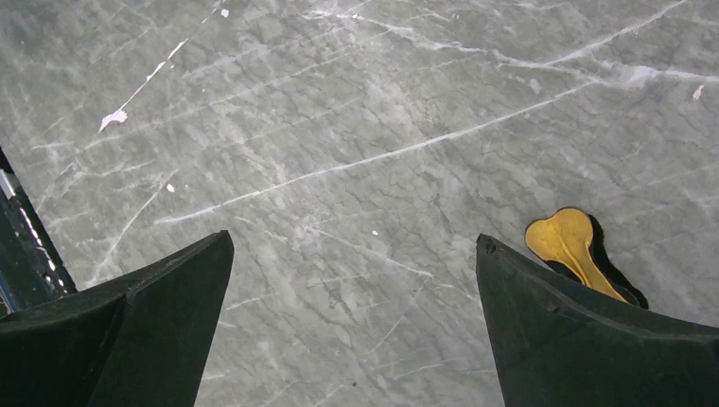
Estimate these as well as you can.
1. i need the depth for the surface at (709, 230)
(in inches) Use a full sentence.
The distance from the camera to the surface at (709, 230) is 8.7 in.
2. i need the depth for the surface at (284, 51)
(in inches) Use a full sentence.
The distance from the camera to the surface at (284, 51) is 11.6 in.
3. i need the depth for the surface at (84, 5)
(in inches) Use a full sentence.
The distance from the camera to the surface at (84, 5) is 13.9 in.
